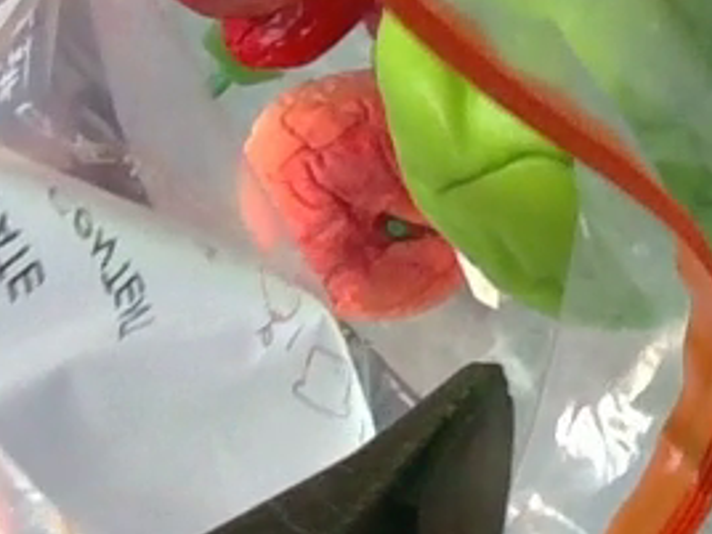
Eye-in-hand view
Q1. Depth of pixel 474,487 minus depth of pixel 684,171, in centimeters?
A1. -2.5 cm

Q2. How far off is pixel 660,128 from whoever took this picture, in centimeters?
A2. 14.4 cm

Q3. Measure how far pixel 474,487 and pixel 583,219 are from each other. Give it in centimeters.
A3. 4.5 cm

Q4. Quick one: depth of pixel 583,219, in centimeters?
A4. 15.1 cm

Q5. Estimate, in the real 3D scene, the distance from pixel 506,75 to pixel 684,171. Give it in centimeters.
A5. 2.7 cm

